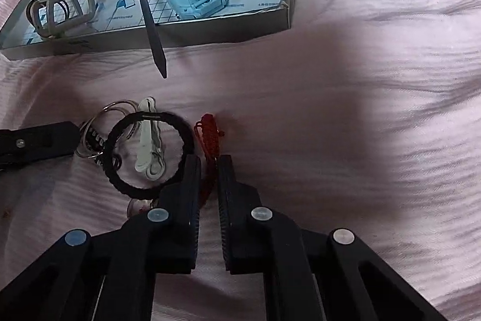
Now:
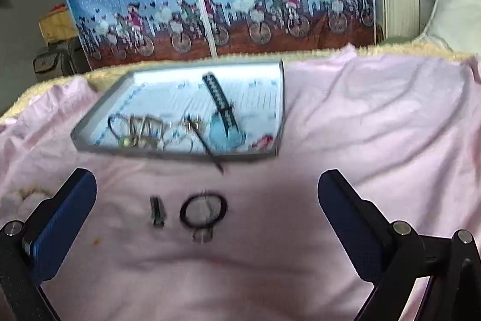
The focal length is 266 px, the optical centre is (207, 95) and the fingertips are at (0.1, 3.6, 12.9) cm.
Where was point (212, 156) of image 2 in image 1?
[165, 31]
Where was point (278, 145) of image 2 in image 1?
[290, 0]
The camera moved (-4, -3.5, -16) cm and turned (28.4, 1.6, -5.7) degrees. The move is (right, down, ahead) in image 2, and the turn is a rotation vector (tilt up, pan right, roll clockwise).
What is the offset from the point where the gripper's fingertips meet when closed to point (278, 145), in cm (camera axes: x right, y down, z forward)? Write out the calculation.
Match in image 1: (290, 0)
Lens distortion: too large to triangulate
Depth by eye ≈ 31.9 cm
Right of the camera ≈ 8.8 cm
Down from the camera ≈ 6.2 cm
Offset = (right, down, depth) - fingertips = (8.8, 6.2, 31.9) - (0.1, 3.6, 12.9) = (8.7, 2.6, 19.0) cm
Between the fingers? no
